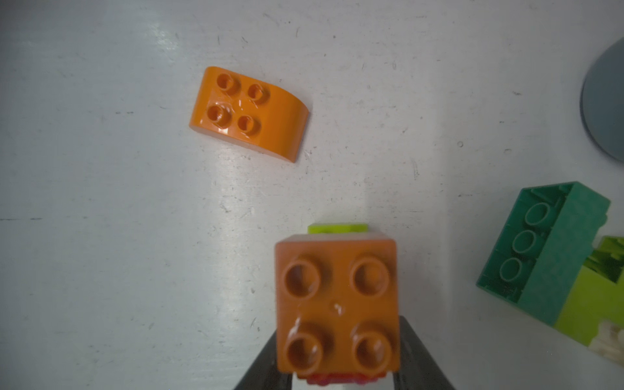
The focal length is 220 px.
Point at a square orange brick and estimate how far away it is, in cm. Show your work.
Location: (335, 296)
Endpoints: (276, 310), (398, 307)
Span in the image = sqrt((398 - 276)**2 + (310 - 307)**2) = 122 px
Real span ~ 3.5 cm
Depth = focal length * real span / span in the image = 220 * 3.5 / 122 = 6.3 cm
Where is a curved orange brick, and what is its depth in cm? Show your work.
Location: (249, 112)
Endpoints: (197, 95), (304, 130)
Span in the image = sqrt((304 - 197)**2 + (130 - 95)**2) = 113 px
Real span ~ 6.0 cm
Depth = focal length * real span / span in the image = 220 * 6.0 / 113 = 11.7 cm
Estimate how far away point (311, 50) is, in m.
0.135
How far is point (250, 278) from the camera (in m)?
0.131
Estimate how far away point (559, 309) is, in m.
0.103
